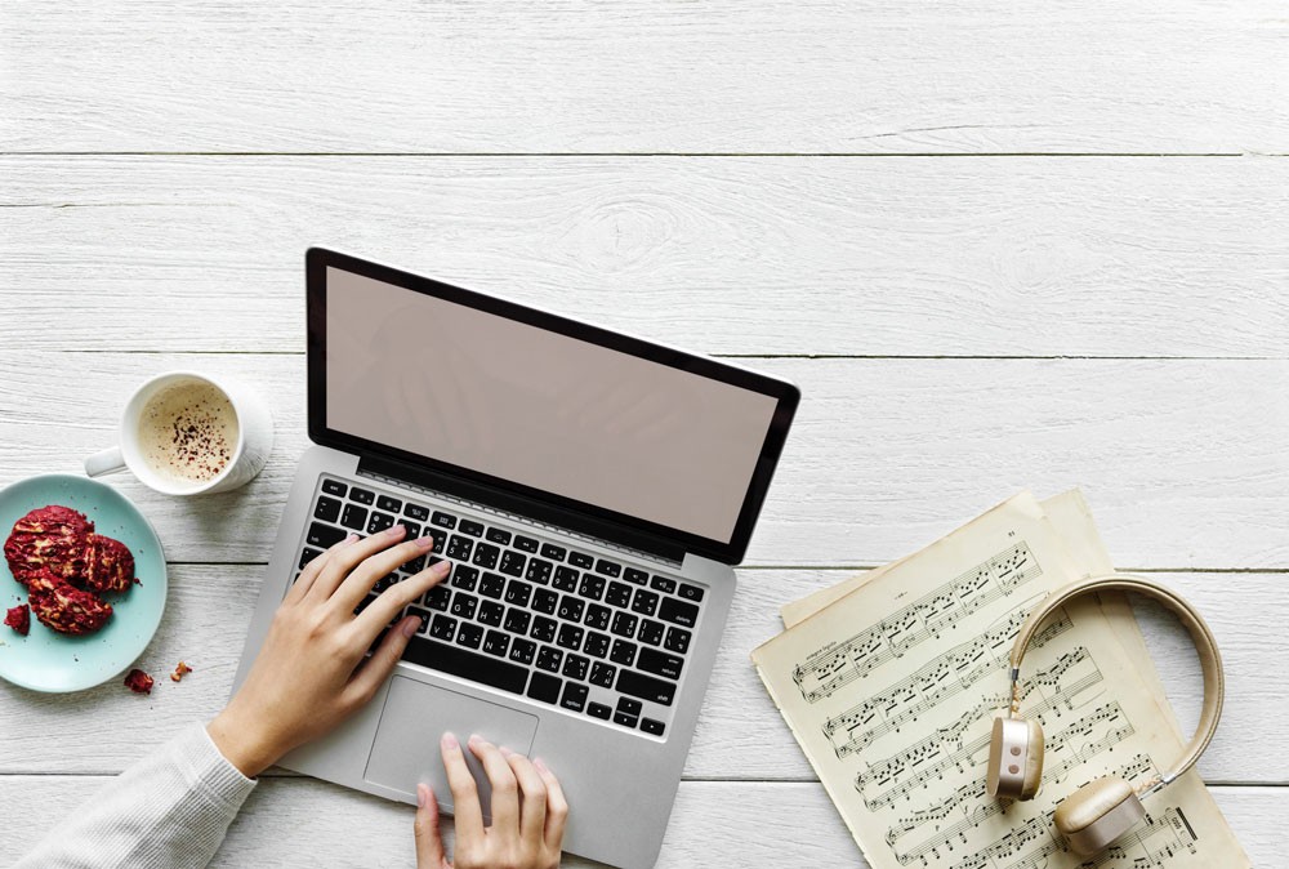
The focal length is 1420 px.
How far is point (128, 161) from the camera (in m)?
1.028
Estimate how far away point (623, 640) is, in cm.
96.4
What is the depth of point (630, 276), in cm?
101.4
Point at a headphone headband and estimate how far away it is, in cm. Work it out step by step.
Location: (1181, 613)
Opposite edges: (1052, 592), (1220, 700)
Size in the image = √((1220 − 1052)² + (700 − 592)²) = 200 px
Actual size ≈ 13.6 cm
Distance from the camera = focal length × actual size / size in the image = 1420 × 13.6 / 200 = 96.6 cm
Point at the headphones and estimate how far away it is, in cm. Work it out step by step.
Location: (1106, 793)
Opposite edges: (1055, 819), (1168, 589)
Size in the image = √((1168 − 1055)² + (819 − 589)²) = 256 px
Actual size ≈ 17.2 cm
Distance from the camera = focal length × actual size / size in the image = 1420 × 17.2 / 256 = 95.4 cm
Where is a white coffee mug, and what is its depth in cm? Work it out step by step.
Location: (237, 457)
Opposite edges: (85, 459), (272, 428)
Size in the image = √((272 − 85)² + (459 − 428)²) = 190 px
Actual size ≈ 12.8 cm
Distance from the camera = focal length × actual size / size in the image = 1420 × 12.8 / 190 = 95.7 cm
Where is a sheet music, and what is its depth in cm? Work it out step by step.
Location: (946, 690)
Opposite edges: (788, 616), (1248, 864)
Size in the image = √((1248 − 788)² + (864 − 616)²) = 523 px
Actual size ≈ 36.7 cm
Distance from the camera = focal length × actual size / size in the image = 1420 × 36.7 / 523 = 99.6 cm
